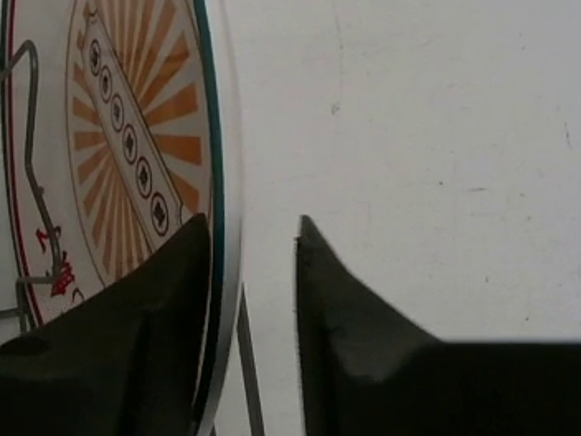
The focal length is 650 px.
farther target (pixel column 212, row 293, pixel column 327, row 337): Pixel column 212, row 293.
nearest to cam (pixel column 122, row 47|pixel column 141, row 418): Pixel column 141, row 418.
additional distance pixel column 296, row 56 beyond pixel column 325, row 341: 9.8 inches.
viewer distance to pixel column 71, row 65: 8.5 inches.
